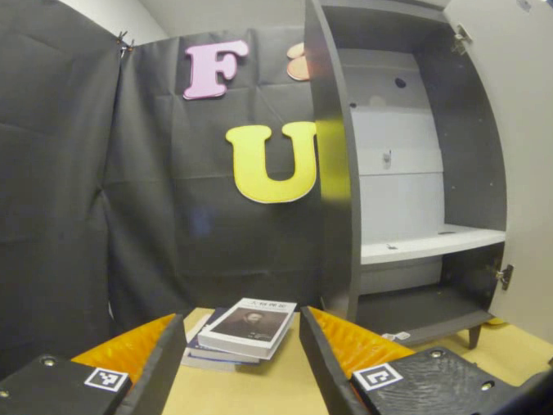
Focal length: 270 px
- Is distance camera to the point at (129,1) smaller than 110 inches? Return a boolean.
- true
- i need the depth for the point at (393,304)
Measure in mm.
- 619 millimetres
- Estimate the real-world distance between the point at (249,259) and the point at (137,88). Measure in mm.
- 990 millimetres
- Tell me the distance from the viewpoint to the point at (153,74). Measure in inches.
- 38.1 inches
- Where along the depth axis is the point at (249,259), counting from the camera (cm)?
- 96.6 centimetres
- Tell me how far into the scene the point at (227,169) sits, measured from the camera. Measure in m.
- 0.966 metres
